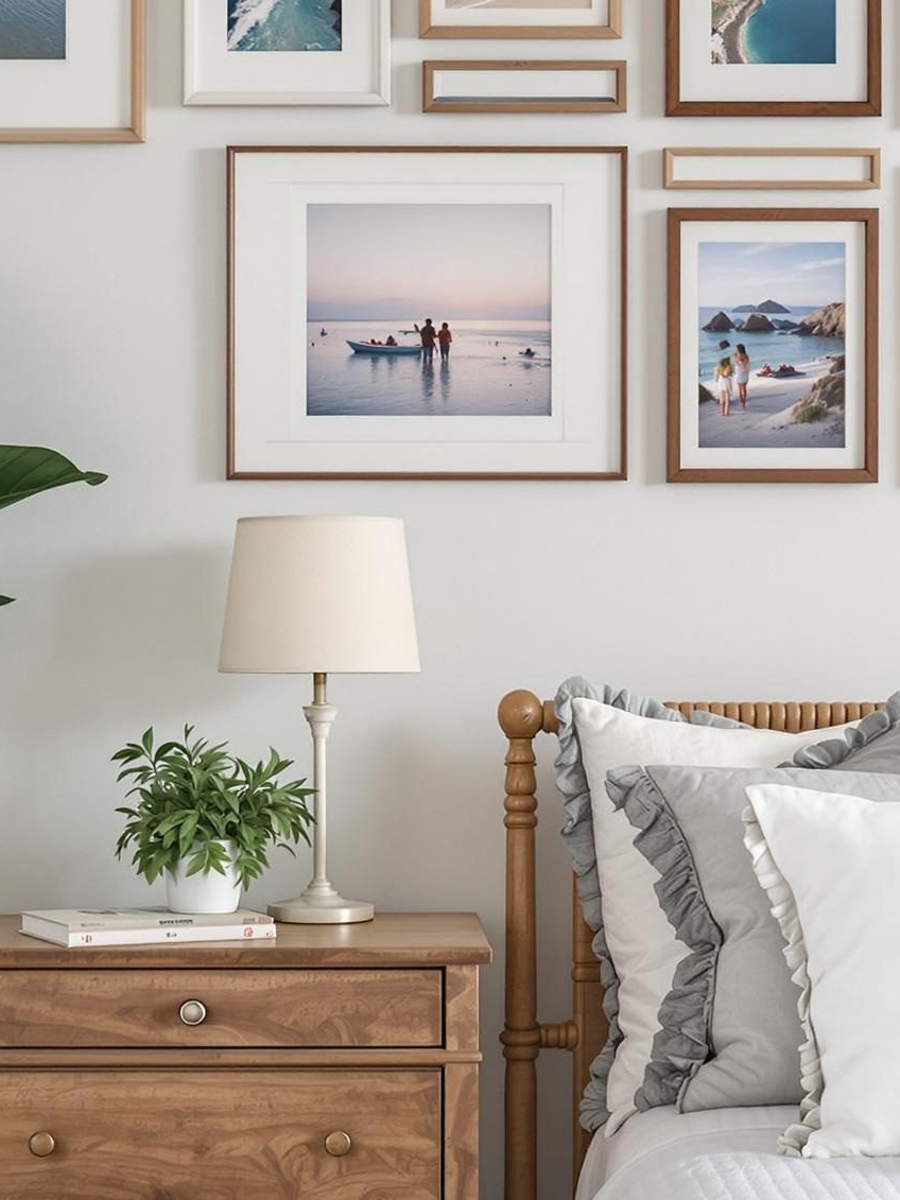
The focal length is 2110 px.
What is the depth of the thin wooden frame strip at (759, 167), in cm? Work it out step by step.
Endpoints: (663, 169), (880, 169)
Real size ≈ 30.5 cm
Size in the image = 880 - 663 = 217 px
Depth = focal length * real size / size in the image = 2110 * 30.5 / 217 = 296.6 cm
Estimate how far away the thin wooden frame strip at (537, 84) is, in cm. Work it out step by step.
Endpoints: (422, 87), (625, 87)
Real size ≈ 28.5 cm
Size in the image = 625 - 422 = 203 px
Depth = focal length * real size / size in the image = 2110 * 28.5 / 203 = 296.2 cm
